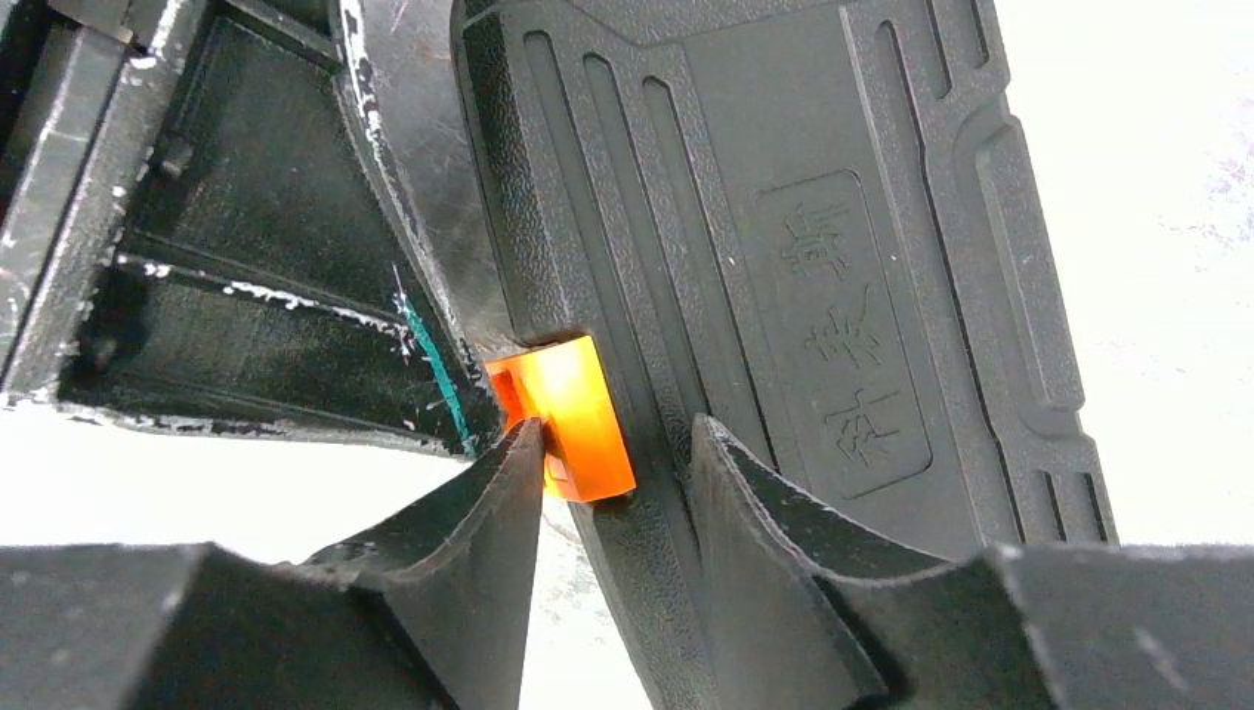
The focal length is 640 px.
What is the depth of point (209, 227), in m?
0.10
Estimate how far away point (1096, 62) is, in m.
0.24
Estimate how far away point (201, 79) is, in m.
0.09
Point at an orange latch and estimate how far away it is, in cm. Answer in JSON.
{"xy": [550, 380], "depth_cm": 14.7}
